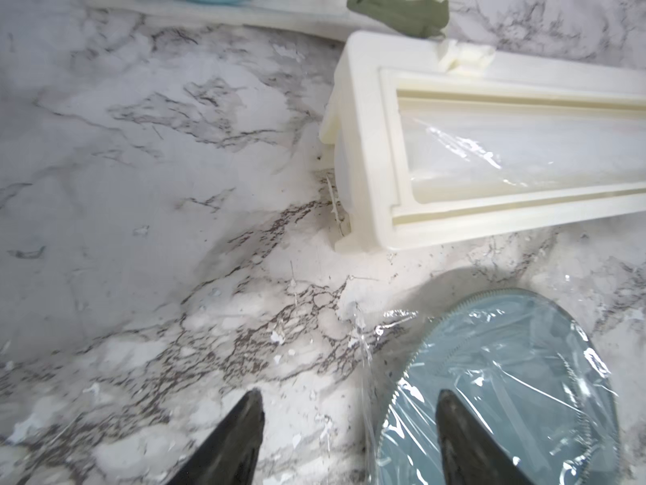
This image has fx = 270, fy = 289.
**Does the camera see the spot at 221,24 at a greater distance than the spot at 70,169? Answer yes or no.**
yes

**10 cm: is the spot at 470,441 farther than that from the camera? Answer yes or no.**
no

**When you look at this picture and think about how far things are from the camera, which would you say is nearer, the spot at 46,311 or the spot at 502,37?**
spot at 46,311

